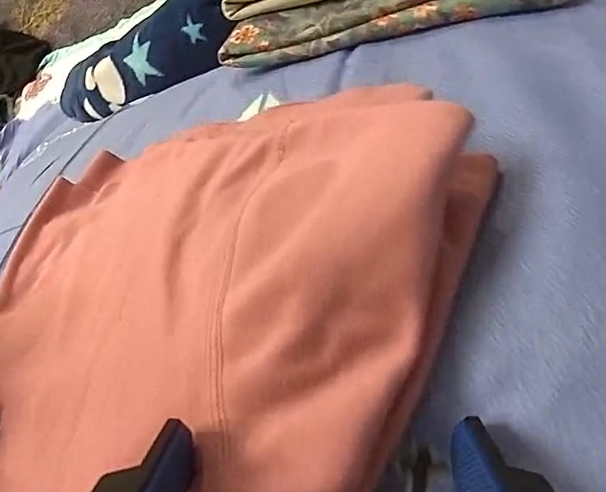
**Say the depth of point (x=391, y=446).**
11.2 cm from the camera.

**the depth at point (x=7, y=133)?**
Maybe 98.5 cm.

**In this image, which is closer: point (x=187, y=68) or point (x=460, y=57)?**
The closer one is point (x=460, y=57).

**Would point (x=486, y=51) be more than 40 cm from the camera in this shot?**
No.

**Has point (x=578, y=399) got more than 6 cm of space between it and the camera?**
Yes.

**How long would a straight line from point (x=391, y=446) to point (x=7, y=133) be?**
116.3 cm or so.

